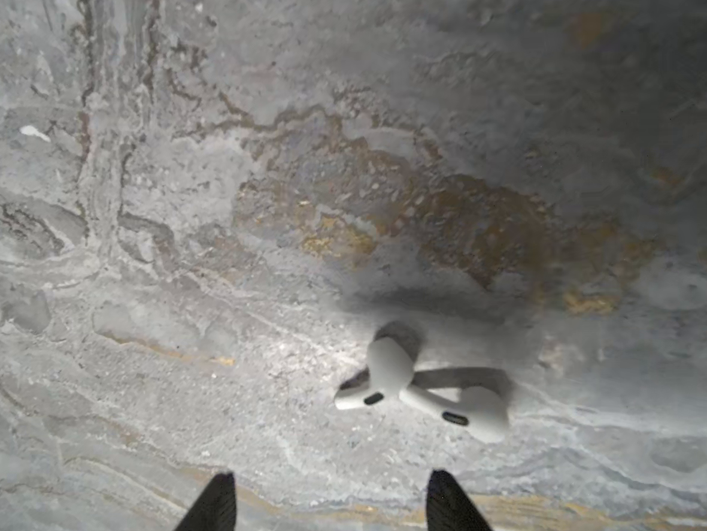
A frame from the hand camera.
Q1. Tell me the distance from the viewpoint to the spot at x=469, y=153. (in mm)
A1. 113 millimetres.

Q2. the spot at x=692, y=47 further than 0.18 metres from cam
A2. No.

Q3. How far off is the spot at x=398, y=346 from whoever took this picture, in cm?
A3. 13.1 centimetres.

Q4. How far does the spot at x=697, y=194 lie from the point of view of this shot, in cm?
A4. 10.3 centimetres.

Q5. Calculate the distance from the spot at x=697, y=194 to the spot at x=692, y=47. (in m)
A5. 0.032 metres.

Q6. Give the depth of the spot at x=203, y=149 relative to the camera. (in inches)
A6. 5.3 inches.

